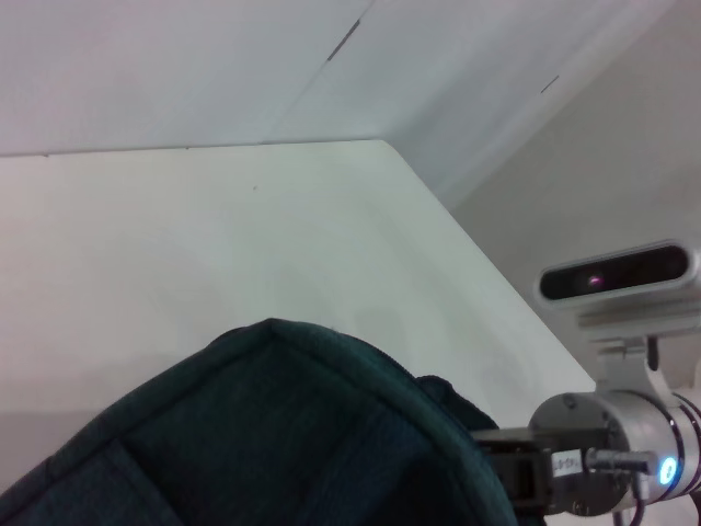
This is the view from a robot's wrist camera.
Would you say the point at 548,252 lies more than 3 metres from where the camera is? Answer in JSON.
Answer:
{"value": false}
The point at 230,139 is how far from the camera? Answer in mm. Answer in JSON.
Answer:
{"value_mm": 582}
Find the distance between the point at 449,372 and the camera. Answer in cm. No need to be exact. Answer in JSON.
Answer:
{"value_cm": 60}
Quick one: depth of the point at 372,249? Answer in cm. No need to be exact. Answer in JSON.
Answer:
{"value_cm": 65}
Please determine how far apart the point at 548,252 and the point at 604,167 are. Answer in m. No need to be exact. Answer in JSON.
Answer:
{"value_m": 0.24}
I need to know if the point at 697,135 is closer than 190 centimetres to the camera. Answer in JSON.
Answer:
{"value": true}
